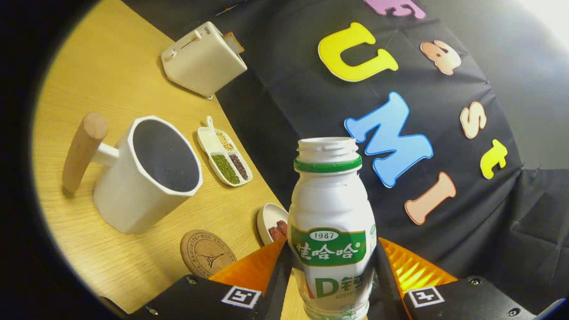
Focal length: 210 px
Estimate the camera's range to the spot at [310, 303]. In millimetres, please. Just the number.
118
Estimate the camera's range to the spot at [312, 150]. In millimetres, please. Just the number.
105
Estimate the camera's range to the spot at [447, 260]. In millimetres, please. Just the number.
607
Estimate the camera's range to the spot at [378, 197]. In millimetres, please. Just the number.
767
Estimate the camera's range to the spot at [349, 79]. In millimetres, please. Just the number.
776
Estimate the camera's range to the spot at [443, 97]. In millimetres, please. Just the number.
715
